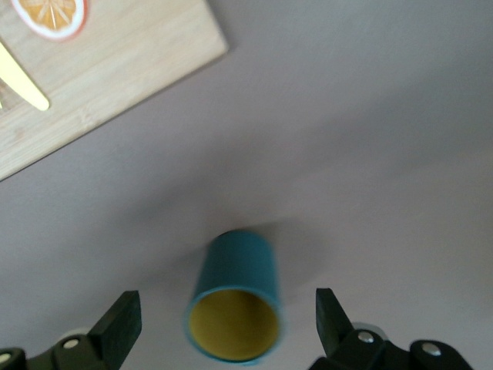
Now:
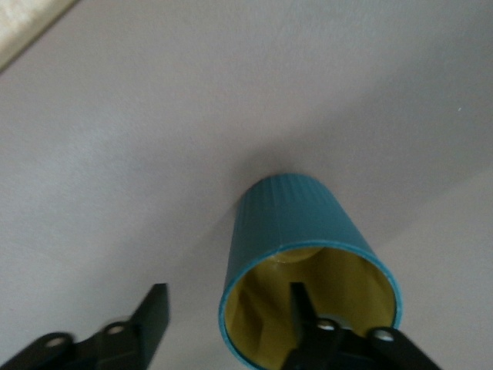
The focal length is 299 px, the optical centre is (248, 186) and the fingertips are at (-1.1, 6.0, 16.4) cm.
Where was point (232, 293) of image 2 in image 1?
[193, 307]
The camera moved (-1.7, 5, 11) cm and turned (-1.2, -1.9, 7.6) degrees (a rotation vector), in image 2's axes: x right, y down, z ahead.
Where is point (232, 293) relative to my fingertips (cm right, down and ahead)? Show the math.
In image 1: (193, 307)
Lens distortion: small
With the camera's turn undone = (193, 307) rotated by (1.2, 1.9, -7.6) degrees = (219, 305)
Shift in x = 219 - 232 = -13 px
Pixels from centre = 219 - 248 = -29 px
Depth = (focal length × move right - pixels from centre × move ahead) / shift = (299 × (-1.7) - (-29) × 11) / (-13) = (-508.3 - (-319)) / (-13) = -189.3 / (-13) = 14.6 cm
Right of the camera = (x - centre x) × depth / focal length = (232 - 248) × 14.6 / 299 = -0.8 cm
Down from the camera = (y - centre y) × depth / focal length = (293 - 186) × 14.6 / 299 = 5.2 cm
Offset = (right, down, depth) - fingertips = (-0.8, 5.2, 14.6) - (-1.1, 6.0, 16.4) = (0.3, -0.8, -1.8) cm
Between the fingers? yes
